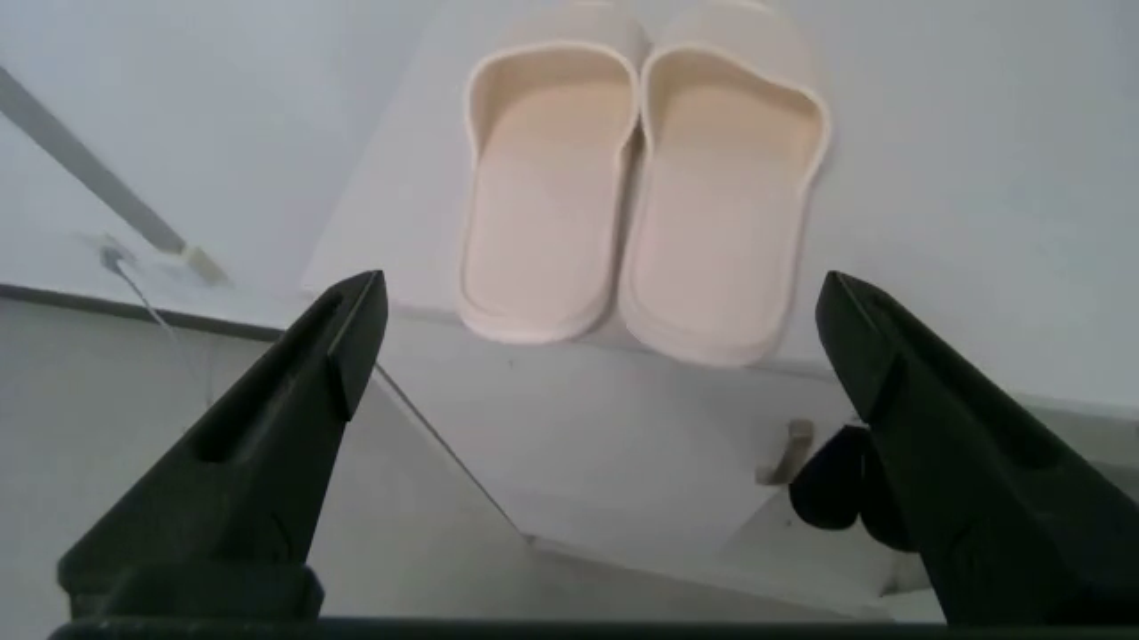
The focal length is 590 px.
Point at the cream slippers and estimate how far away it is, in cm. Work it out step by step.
Position in the image: (554, 196)
Edge pixels: (471, 163), (629, 179)
Apparent size = √((629 − 471)² + (179 − 163)²) = 159 px
Actual size ≈ 8.9 cm
Depth = focal length × actual size / apparent size = 590 × 8.9 / 159 = 33.0 cm
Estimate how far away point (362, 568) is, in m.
1.058
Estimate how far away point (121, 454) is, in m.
1.184
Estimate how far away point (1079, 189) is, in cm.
30.7
